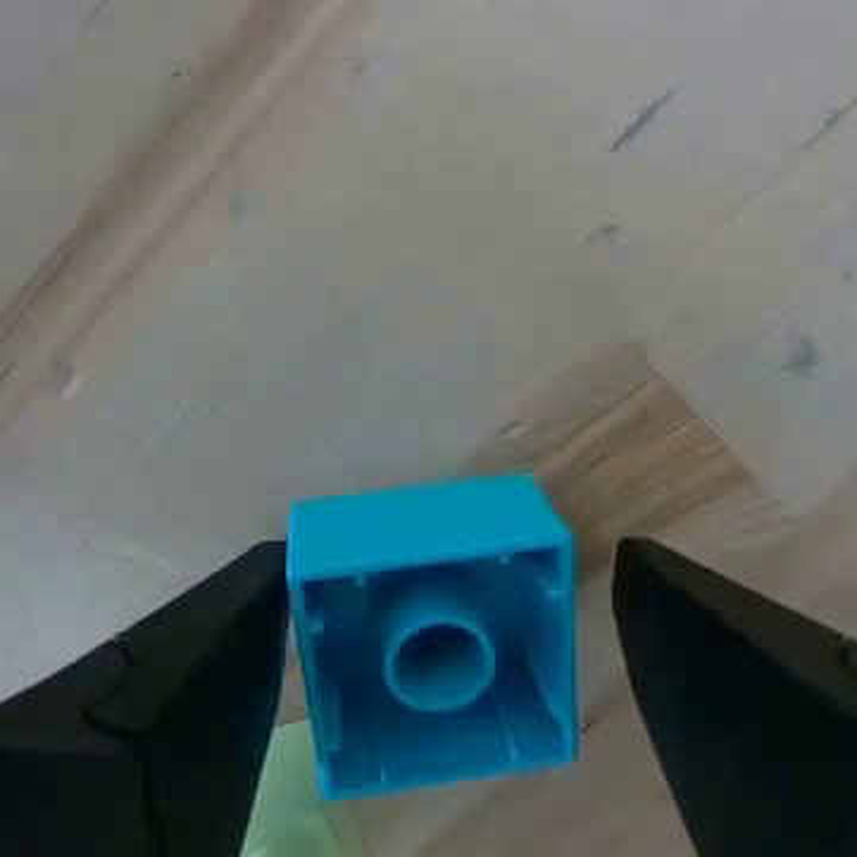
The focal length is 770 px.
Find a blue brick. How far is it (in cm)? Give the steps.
Position in the image: (415, 605)
Endpoints: (421, 487), (459, 780)
Size in pixels = sqrt((459 - 421)^2 + (780 - 487)^2) = 295 px
True size: about 3.5 cm
Distance from the camera = focal length * true size / size in pixels = 770 * 3.5 / 295 = 9.1 cm
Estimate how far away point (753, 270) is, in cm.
9.7
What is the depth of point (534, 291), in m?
0.095
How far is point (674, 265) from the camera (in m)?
0.096
